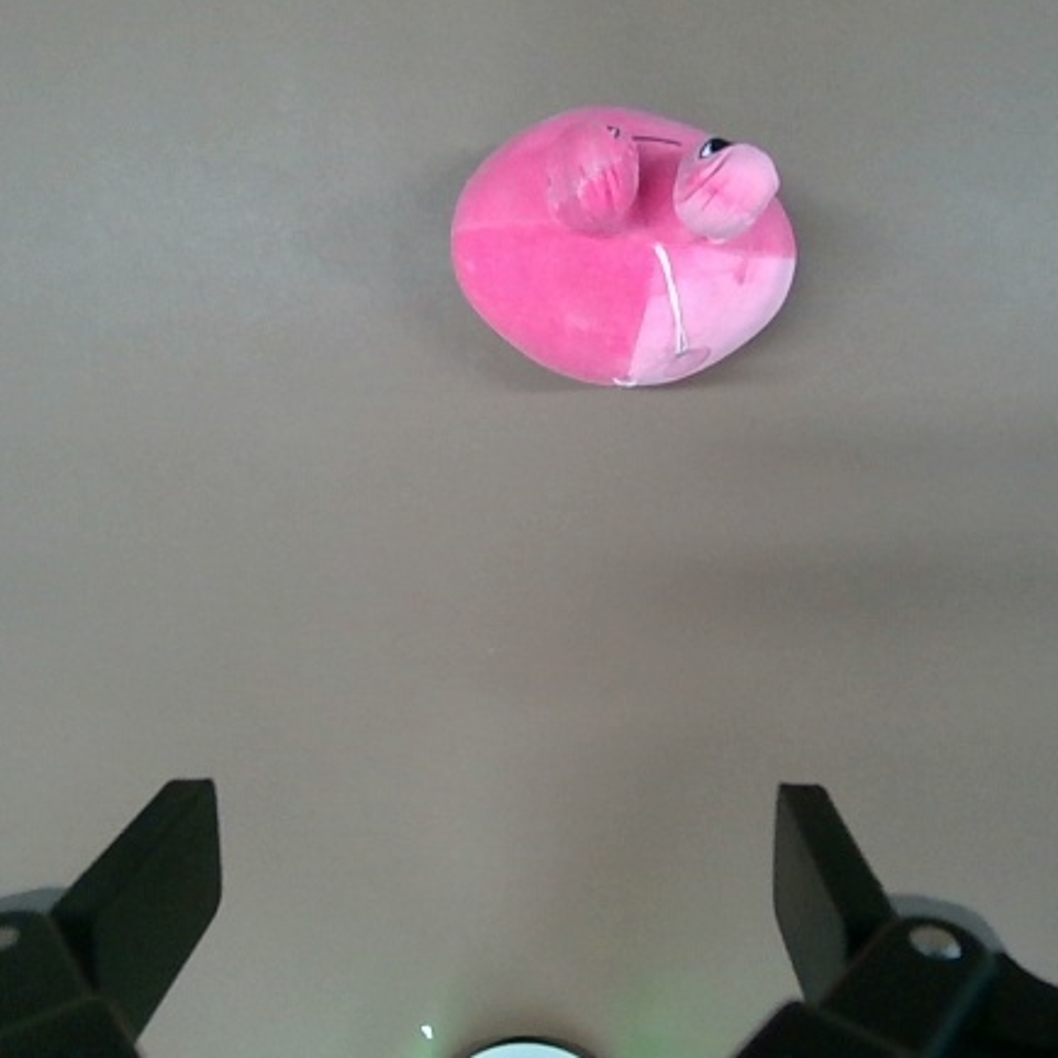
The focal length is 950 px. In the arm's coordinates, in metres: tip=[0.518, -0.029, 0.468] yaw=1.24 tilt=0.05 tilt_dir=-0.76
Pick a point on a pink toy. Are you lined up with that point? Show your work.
Pink toy: pixel (622, 247)
Going straight down, the gripper lands at: (557, 479)
Error right in the image ≈ 0.039 m
Error up in the image ≈ 0.135 m
Image right, in the arm's axes = (cos(yaw), sin(yaw)) = (cos(1.24), sin(1.24)) = (0.325, 0.946)
Image up, in the arm's axes = (-sin(yaw), cos(yaw)) = (-0.946, 0.325)
Move = error right × image right + error up × image up = 0.039 × (0.325, 0.946) + 0.135 × (-0.946, 0.325) = (-0.115, 0.081) m
Goal = tip + move = (0.518, -0.029) + (-0.115, 0.081) = (0.403, 0.052) m
Distance to move = √((-0.115)² + 0.081²) = 0.141 m
Lined up (within 0.02 m)? 0.141 ≥ 0.02, so no
